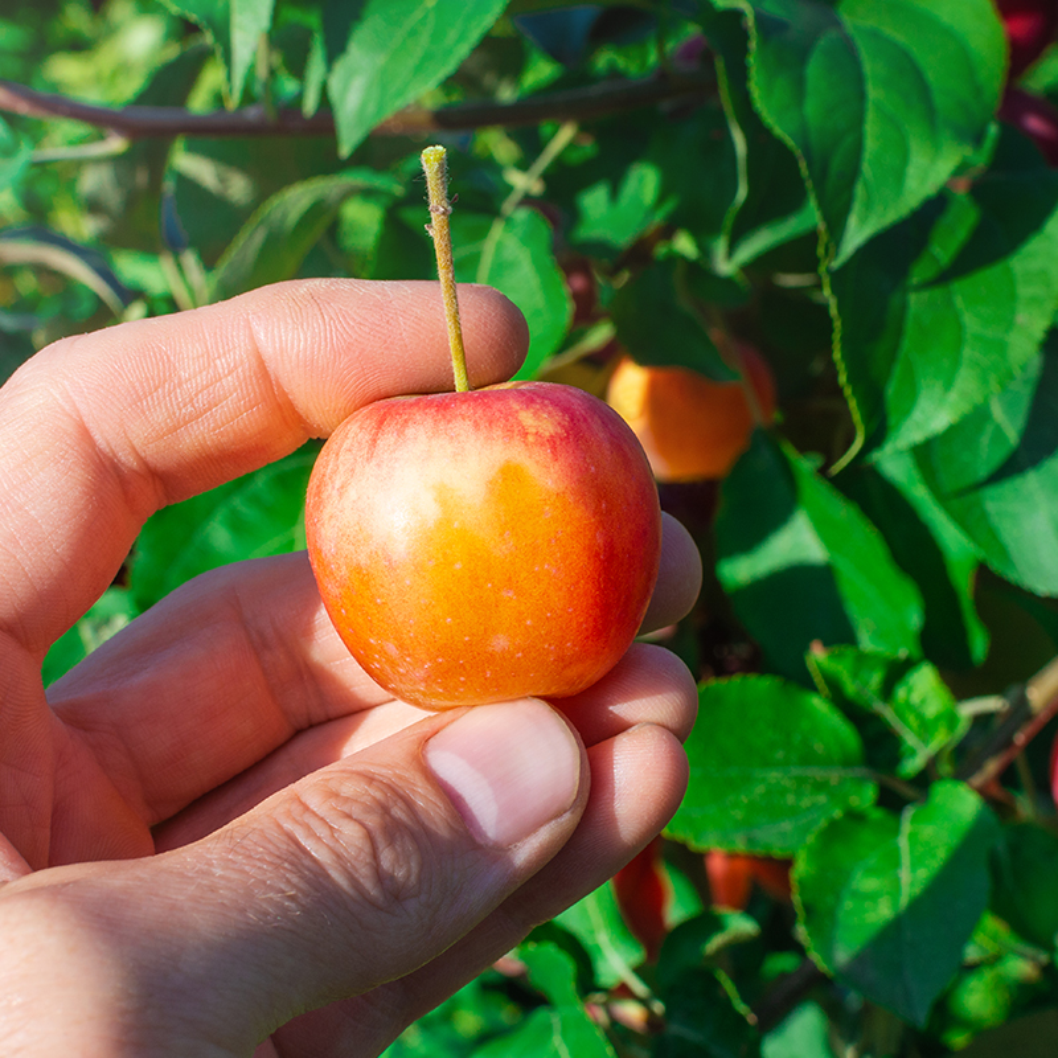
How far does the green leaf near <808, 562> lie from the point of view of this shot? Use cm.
Close to 24.0 centimetres.
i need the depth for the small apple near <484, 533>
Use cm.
It's 17.3 centimetres away.
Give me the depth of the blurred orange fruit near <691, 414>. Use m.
Around 0.249 metres.
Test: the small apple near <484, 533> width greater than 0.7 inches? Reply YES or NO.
YES
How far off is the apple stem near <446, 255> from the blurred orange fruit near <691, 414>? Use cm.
Around 7.5 centimetres, point to point.
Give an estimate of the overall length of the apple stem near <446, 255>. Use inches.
1.1 inches, roughly.
